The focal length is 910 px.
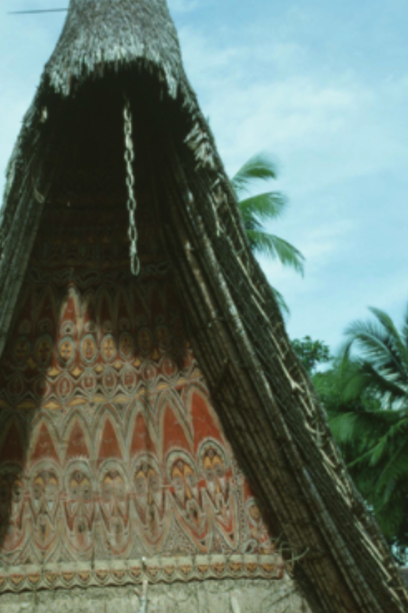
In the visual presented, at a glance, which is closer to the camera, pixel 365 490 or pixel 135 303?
pixel 135 303

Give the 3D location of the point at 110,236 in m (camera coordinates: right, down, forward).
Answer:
(-0.84, -0.62, 8.15)

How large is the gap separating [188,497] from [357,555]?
4.96ft

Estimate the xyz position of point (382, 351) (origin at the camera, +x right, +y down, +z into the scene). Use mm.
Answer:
(3748, 971, 19603)

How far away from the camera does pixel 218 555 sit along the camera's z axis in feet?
25.0

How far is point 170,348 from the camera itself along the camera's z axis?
8150mm

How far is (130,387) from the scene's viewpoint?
8.02 metres

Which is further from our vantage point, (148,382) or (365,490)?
(365,490)

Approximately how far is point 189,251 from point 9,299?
1.50m

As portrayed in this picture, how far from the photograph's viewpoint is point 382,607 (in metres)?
7.13

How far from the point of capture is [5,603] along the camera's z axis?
7.08 m

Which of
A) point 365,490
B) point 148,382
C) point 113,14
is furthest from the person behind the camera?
point 365,490

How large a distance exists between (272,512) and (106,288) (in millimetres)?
2462

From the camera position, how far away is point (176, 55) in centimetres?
701

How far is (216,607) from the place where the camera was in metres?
7.42

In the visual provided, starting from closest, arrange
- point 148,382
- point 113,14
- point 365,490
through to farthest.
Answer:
point 113,14
point 148,382
point 365,490

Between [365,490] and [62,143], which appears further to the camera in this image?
[365,490]

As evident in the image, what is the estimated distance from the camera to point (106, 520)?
756 cm

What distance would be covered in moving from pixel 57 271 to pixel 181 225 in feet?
4.12

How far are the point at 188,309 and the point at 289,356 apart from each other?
50.0 inches

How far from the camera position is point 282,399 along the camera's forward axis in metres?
7.20

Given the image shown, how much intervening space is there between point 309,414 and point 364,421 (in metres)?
12.8

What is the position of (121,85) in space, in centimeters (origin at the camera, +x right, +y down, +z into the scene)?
(-59, -157, 664)
